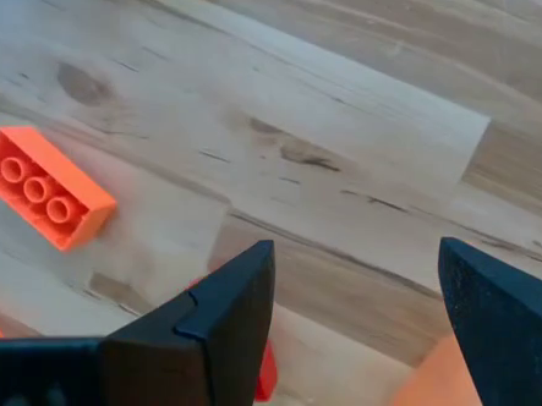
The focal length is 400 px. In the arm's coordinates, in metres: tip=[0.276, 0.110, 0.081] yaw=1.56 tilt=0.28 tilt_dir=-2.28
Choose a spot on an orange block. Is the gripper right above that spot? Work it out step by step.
Orange block: at (26, 171)
Spot straight below the gripper: (383, 192)
Offset right in the picture ≈ -0.180 m
Offset up in the picture ≈ 0.009 m
Picture right, in the arm's axes = (cos(yaw), sin(yaw)) = (cos(1.56), sin(1.56)) = (0.011, 1.000)
Picture up, in the arm's axes = (-sin(yaw), cos(yaw)) = (-1.000, 0.011)
Move = offset right × picture right + offset up × picture up = -0.180 × (0.011, 1.000) + 0.009 × (-1.000, 0.011) = (-0.011, -0.180) m
Goal = tip + move = (0.276, 0.110) + (-0.011, -0.180) = (0.265, -0.070) m
Distance to move = √((-0.011)² + (-0.180)²) = 0.180 m
Lined up (within 0.02 m)? 0.180 ≥ 0.02, so no
